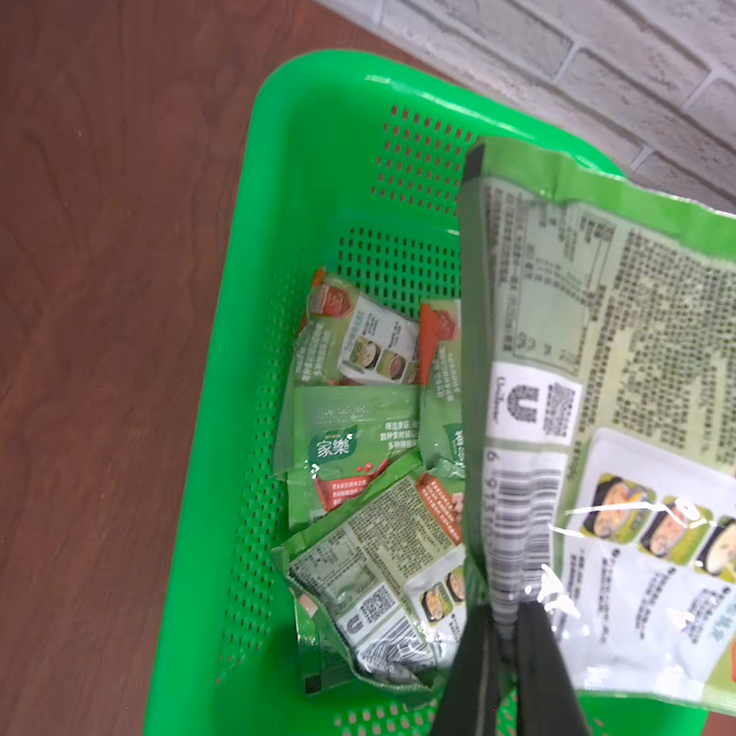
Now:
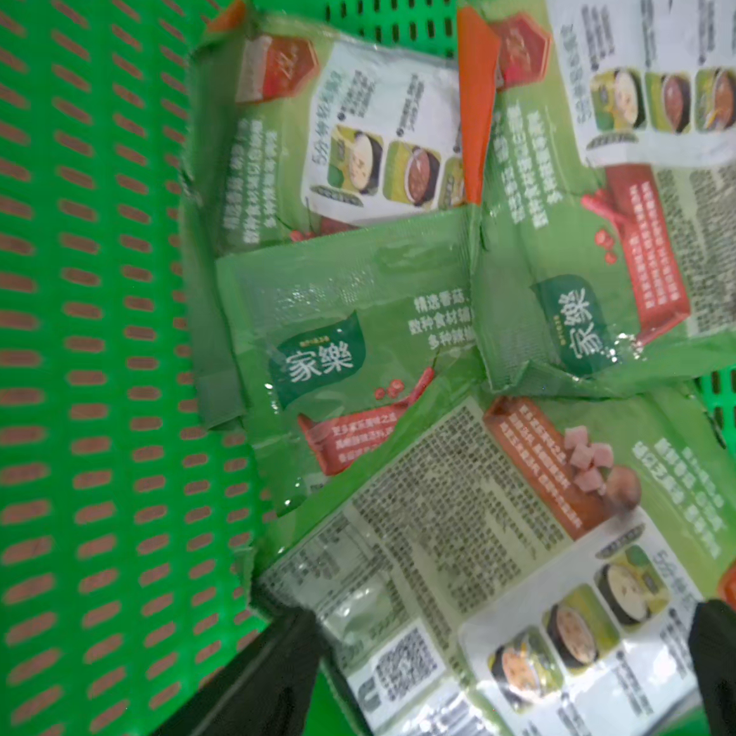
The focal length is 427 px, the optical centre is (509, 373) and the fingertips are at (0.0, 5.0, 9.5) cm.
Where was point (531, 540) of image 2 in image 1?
[437, 544]
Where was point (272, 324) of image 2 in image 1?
[314, 425]
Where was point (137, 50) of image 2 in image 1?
[282, 286]
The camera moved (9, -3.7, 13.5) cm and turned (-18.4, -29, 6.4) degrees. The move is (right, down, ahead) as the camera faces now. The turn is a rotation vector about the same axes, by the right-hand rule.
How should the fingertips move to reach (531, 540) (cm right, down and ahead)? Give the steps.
Match in image 1: (437, 544)
Lens distortion: small
Corrected for the turn = (437, 544) rotated by (18.4, 29, -6.4) degrees = (670, 395)
Parallax in y = 395 - 540 = -145 px
Pixels from centre = 395 - 373 = 22 px
Depth = (focal length * move down - pixels from centre * move ahead) / parallax = (427 * (-3.7) - 22 * 13.5) / (-145) = (-1579.9 - 297) / (-145) = -1876.9 / (-145) = 12.9 cm
Right of the camera: about 0.7 cm
Down from the camera: about 4.8 cm
From the fingertips = (right, down, depth) - fingertips = (0.7, 4.8, 12.9) - (0.0, 5.0, 9.5) = (0.7, -0.2, 3.4) cm
If I closed now, would that point be between the fingertips? no
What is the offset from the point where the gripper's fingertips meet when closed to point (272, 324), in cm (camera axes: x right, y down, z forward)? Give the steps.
Match in image 1: (314, 425)
Lens distortion: small
Corrected for the turn = (314, 425) rotated by (18.4, 29, -6.4) degrees = (542, 293)
Parallax in x = 542 - 272 = 270 px
Pixels from centre = 542 - 509 = 33 px
Depth = (focal length * move right - pixels from centre * move ahead) / parallax = (427 * 9 - 33 * 13.5) / 270 = (3843 - 445.5) / 270 = 3397.5 / 270 = 12.6 cm
Right of the camera = (x - centre x) * depth / focal length = (272 - 509) * 12.6 / 427 = -7.0 cm
Down from the camera = (y - centre y) * depth / focal length = (324 - 373) * 12.6 / 427 = -1.4 cm
From the fingertips = (right, down, depth) - fingertips = (-7.0, -1.4, 12.6) - (0.0, 5.0, 9.5) = (-7.0, -6.4, 3.1) cm
If I closed now, would that point be between the fingertips? no
